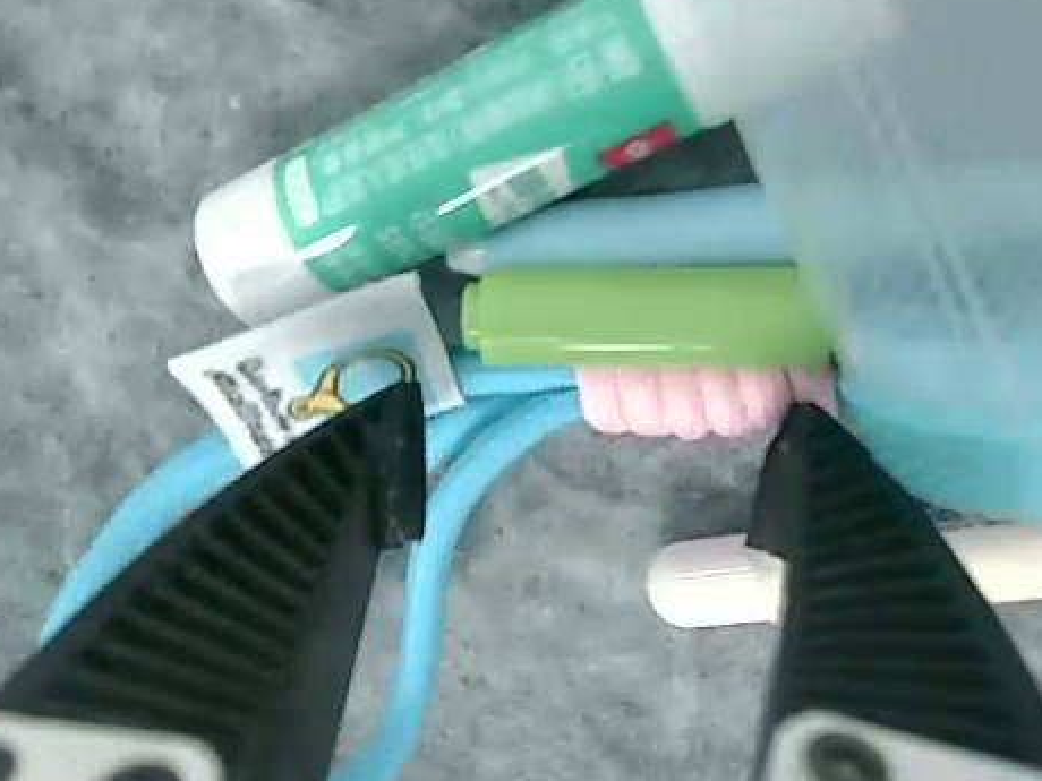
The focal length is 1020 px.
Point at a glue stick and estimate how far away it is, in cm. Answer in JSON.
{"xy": [522, 146], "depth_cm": 11.8}
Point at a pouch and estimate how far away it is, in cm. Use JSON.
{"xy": [952, 53], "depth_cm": 11.6}
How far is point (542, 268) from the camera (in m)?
0.13
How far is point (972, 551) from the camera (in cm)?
13.5
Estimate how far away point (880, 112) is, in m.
0.12
